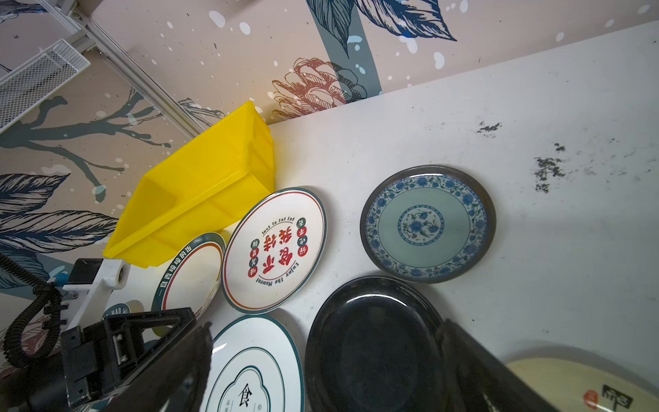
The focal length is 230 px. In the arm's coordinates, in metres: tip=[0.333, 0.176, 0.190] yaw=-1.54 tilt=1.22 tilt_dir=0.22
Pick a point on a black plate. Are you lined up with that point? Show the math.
Black plate: at (371, 342)
Spot straight below the gripper: (413, 380)
Error right in the picture ≈ -0.036 m
Error up in the picture ≈ 0.031 m
Picture right, in the arm's axes = (cos(yaw), sin(yaw)) = (cos(-1.54), sin(-1.54)) = (0.031, -1.000)
Picture up, in the arm's axes = (-sin(yaw), cos(yaw)) = (1.000, 0.031)
Move = error right · picture right + error up · picture up = -0.036 · (0.031, -1.000) + 0.031 · (1.000, 0.031) = (0.030, 0.037) m
Target = tip + move = (0.333, 0.176) + (0.030, 0.037) = (0.363, 0.213) m
Distance to move = √(0.030² + 0.037²) = 0.048 m
Lined up (within 0.02 m)? 0.048 ≥ 0.02, so no
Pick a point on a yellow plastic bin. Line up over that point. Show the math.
Yellow plastic bin: at (199, 199)
Spot straight below the gripper: (413, 380)
Error right in the picture ≈ -0.300 m
Error up in the picture ≈ 0.245 m
Picture right, in the arm's axes = (cos(yaw), sin(yaw)) = (cos(-1.54), sin(-1.54)) = (0.031, -1.000)
Picture up, in the arm's axes = (-sin(yaw), cos(yaw)) = (1.000, 0.031)
Move = error right · picture right + error up · picture up = -0.300 · (0.031, -1.000) + 0.245 · (1.000, 0.031) = (0.236, 0.308) m
Target = tip + move = (0.333, 0.176) + (0.236, 0.308) = (0.569, 0.484) m
Distance to move = √(0.236² + 0.308²) = 0.388 m
Lined up before the move (within 0.02 m)? 0.388 ≥ 0.02, so no
